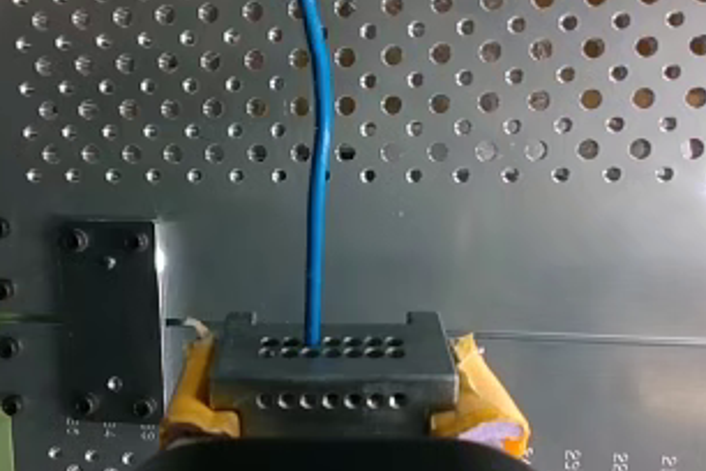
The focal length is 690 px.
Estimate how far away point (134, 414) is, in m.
0.335
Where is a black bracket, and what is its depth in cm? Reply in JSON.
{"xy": [107, 250], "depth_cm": 32.7}
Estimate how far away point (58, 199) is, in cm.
33.1
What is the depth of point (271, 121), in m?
0.307
